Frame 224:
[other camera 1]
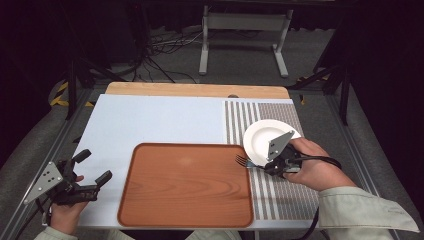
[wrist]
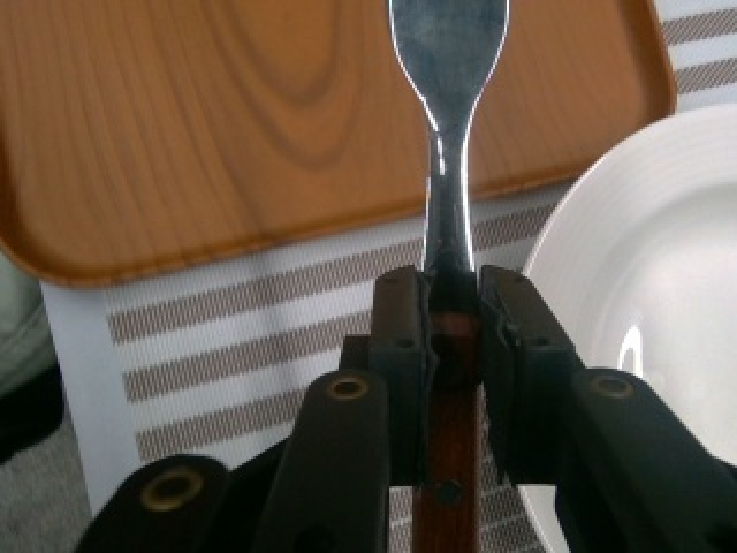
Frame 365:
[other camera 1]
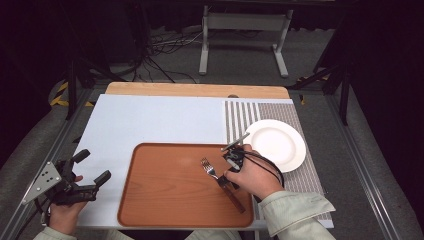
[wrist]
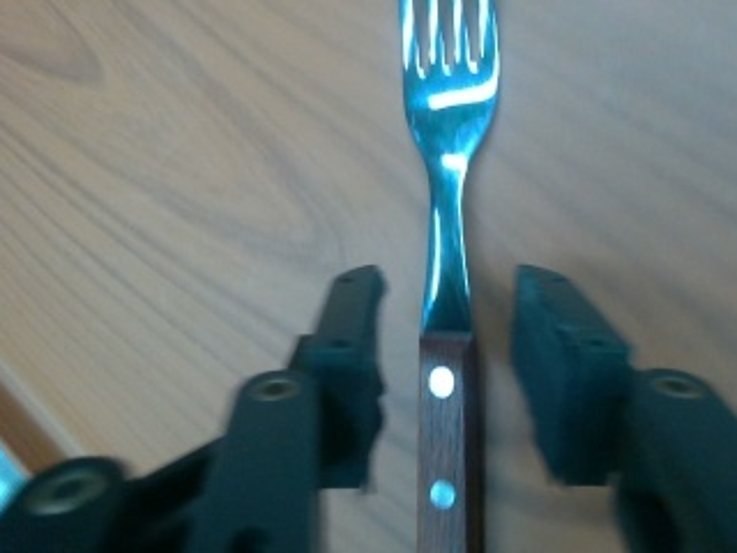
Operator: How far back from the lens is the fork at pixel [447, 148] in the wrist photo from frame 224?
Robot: 0.088 m.
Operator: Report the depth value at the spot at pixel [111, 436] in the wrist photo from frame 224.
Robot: 0.192 m.
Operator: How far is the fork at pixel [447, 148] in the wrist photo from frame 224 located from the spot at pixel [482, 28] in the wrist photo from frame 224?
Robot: 0.023 m.
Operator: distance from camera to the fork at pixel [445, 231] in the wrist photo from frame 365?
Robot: 0.122 m.
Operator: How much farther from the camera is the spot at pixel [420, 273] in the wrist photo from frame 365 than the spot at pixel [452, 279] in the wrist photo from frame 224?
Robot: 0.038 m.
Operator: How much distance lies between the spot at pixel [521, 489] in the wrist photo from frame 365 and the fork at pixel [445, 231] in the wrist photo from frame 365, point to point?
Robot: 0.066 m.
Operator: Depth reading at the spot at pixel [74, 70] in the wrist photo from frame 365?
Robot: 0.173 m.
